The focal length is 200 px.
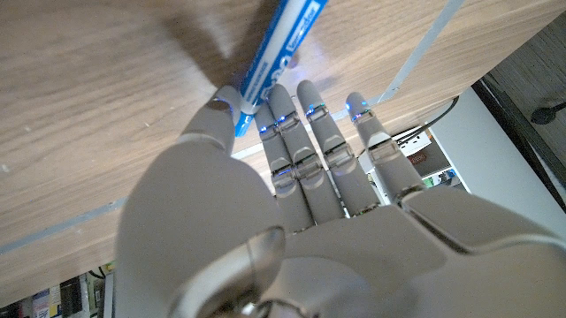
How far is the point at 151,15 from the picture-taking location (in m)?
0.093

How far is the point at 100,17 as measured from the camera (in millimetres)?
86

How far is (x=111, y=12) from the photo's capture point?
0.086 metres

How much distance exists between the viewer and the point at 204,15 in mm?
102
